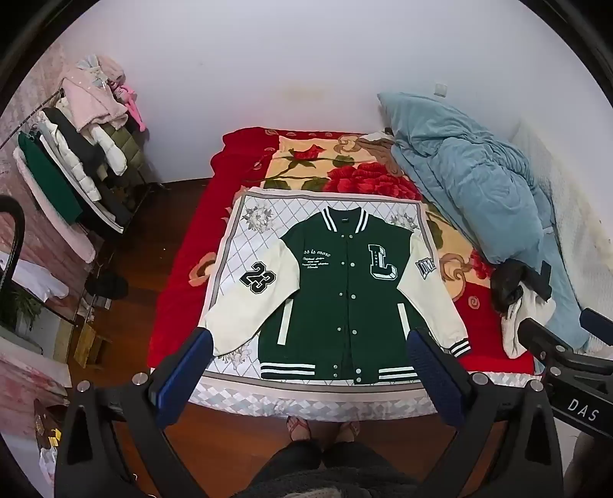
What distance is the white patterned sheet seen at (238,245) from the camera at?
87.5 cm

Is the green varsity jacket seen at (341,291) out past 100 cm from the camera? Write 1 for yes and 0 for no.
0

Estimate the camera's range to the spot at (318,328).
69.1 cm

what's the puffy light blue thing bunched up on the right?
a crumpled duvet or comforter

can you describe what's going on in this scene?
a green and cream varsity jacket is laid out flat on a patterned sheet over a red floral blanket, with a dark gripper reaching in from the bottom. clothes hang on a rack to the left, and blue bedding is piled up on the right. someone's legs and feet show at the bottom, standing on a dark wood floor.

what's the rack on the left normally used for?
it's used for hanging up clothes.

